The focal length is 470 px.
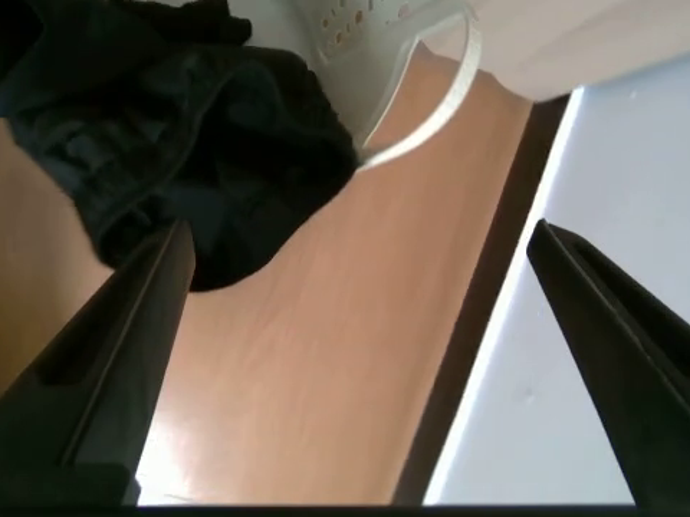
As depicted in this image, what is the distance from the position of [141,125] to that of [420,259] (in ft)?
1.663

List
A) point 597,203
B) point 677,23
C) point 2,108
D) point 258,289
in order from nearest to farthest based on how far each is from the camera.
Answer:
point 2,108, point 677,23, point 597,203, point 258,289

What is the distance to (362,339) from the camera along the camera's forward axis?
748 millimetres

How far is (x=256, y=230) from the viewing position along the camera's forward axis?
358 millimetres

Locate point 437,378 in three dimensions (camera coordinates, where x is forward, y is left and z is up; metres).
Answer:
(0.781, -0.151, -0.198)

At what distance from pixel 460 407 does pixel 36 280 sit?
2.110ft

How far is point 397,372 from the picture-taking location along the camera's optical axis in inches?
30.24

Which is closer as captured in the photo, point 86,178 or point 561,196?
point 86,178

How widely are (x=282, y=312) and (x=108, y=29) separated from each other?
1.476ft

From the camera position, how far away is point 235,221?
36.1cm

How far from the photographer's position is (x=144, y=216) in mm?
350

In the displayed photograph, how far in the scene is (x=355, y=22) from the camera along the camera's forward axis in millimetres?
557

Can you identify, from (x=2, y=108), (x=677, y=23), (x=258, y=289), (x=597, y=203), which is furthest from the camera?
(x=258, y=289)

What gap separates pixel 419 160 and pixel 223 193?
0.452 metres

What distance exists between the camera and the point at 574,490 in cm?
50.6

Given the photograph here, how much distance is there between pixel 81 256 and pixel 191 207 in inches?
14.96

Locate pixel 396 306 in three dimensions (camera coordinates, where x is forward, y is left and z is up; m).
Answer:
(0.756, -0.080, -0.077)

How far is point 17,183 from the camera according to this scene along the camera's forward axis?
616mm

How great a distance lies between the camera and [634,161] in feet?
1.861

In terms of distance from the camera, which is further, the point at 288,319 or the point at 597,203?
the point at 288,319

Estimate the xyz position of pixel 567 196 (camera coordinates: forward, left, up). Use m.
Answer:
(0.662, -0.307, 0.087)

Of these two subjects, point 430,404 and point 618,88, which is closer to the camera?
point 618,88

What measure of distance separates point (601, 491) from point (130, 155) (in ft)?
1.759
